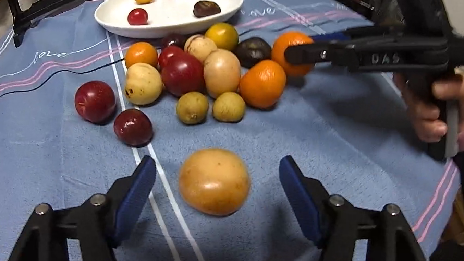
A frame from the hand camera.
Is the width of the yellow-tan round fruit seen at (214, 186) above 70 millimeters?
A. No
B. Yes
A.
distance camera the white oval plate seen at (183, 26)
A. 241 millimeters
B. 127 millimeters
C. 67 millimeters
A.
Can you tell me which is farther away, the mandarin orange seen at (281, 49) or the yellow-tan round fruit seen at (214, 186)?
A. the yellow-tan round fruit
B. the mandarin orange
B.
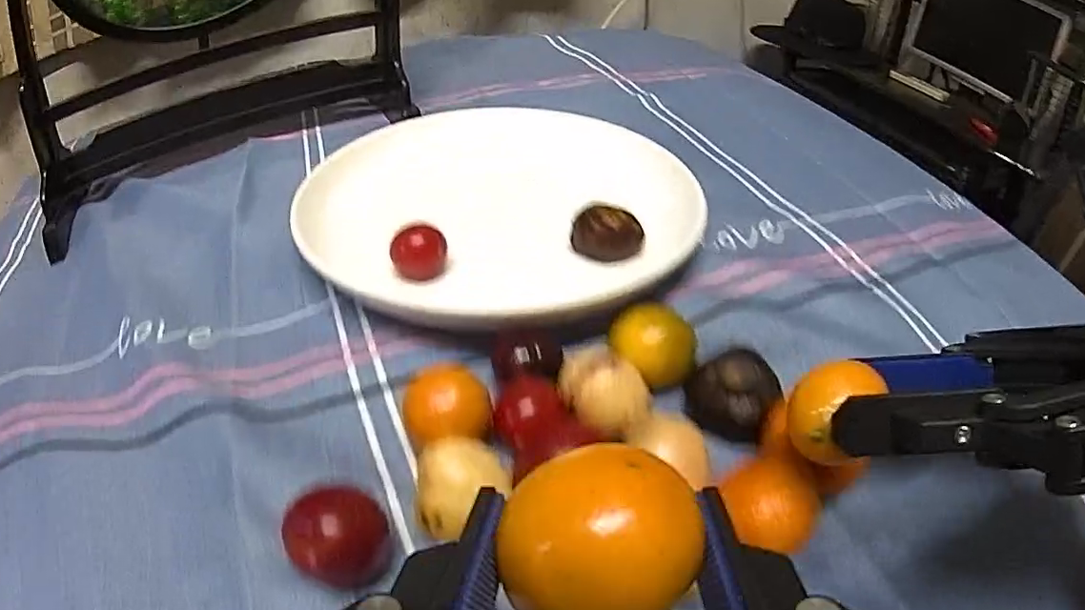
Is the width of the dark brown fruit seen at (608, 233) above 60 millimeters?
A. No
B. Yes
A.
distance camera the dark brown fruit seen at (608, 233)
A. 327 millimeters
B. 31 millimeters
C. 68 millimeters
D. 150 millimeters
A.
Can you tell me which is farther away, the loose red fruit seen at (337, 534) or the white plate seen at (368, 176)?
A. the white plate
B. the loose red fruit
A.
